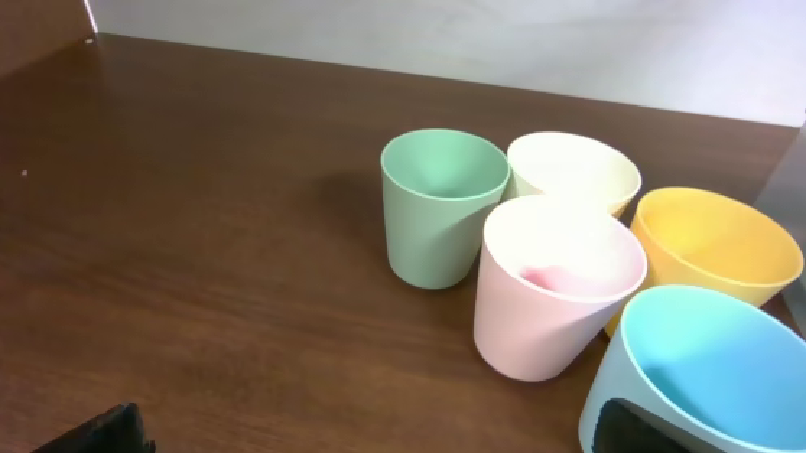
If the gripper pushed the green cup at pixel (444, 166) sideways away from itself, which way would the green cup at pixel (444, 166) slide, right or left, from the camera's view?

right

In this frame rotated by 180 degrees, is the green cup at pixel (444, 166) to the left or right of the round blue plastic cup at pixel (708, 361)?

right

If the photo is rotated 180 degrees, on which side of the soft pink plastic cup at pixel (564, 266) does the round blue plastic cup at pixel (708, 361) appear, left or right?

left

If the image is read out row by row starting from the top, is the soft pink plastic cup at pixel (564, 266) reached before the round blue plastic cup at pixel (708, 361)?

yes

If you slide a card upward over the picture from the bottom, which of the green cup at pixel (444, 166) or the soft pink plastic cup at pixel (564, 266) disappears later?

the green cup

